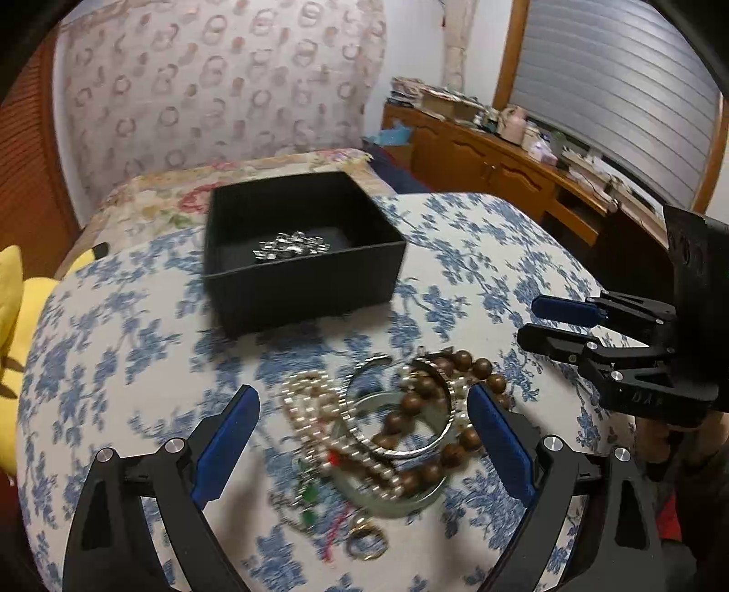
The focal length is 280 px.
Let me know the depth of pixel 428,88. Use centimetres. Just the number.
138.9
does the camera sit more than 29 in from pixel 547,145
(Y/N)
Y
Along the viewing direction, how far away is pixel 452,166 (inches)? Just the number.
58.8
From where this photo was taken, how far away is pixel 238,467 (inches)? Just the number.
4.8
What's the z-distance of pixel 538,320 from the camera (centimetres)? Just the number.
22.7
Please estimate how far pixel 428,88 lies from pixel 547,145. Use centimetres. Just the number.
84.8
